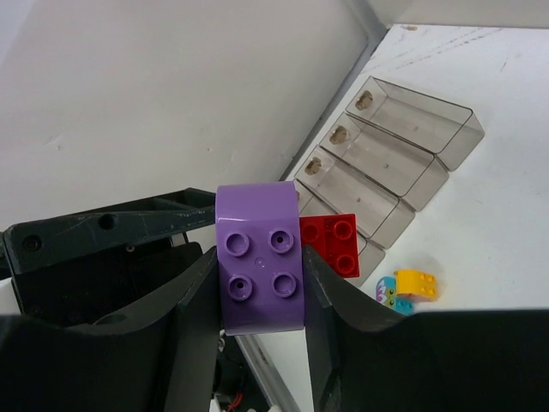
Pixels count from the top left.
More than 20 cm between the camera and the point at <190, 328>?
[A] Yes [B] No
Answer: B
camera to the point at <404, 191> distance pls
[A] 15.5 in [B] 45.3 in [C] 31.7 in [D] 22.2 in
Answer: D
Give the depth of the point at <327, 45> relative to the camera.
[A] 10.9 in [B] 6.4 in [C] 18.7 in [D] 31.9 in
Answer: D
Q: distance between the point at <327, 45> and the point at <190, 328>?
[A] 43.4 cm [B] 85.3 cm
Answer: B
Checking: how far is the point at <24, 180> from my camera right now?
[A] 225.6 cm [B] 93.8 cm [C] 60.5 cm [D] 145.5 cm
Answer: C
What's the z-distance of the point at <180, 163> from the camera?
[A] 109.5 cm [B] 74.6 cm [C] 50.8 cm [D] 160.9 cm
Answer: B
